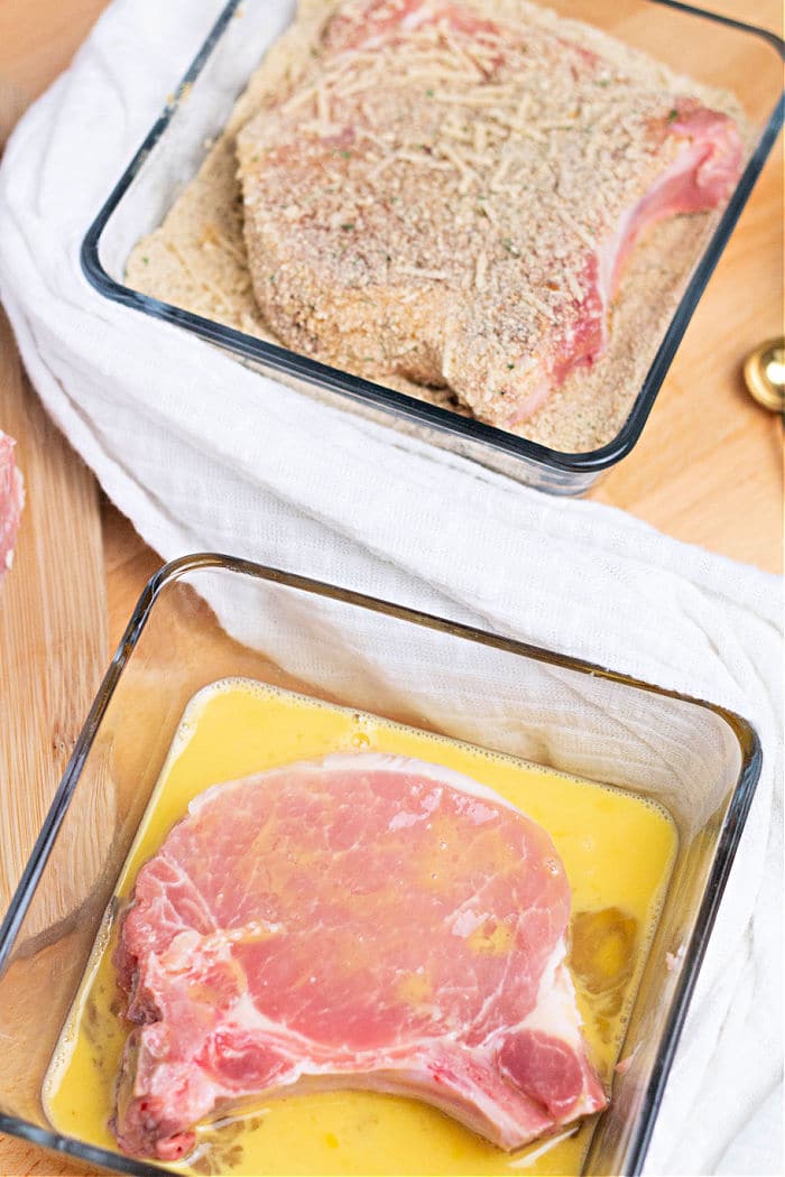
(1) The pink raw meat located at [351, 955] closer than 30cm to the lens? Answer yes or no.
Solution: no
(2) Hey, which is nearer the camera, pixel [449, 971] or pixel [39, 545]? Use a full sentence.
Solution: In this photo, of pixel [449, 971] and pixel [39, 545], the one closer to the camera is pixel [449, 971].
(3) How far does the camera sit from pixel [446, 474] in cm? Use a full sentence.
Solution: The estimated depth of pixel [446, 474] from the camera is 63.3cm.
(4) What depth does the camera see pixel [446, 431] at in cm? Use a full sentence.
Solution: The z-distance from the camera to pixel [446, 431] is 62.5cm.
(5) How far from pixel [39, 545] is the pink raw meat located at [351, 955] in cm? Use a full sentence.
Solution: A straight line from the pink raw meat located at [351, 955] to pixel [39, 545] would be 18.2cm long.
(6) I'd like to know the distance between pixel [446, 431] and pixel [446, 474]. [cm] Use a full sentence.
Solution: The Euclidean distance from pixel [446, 431] to pixel [446, 474] measures 1.6cm.
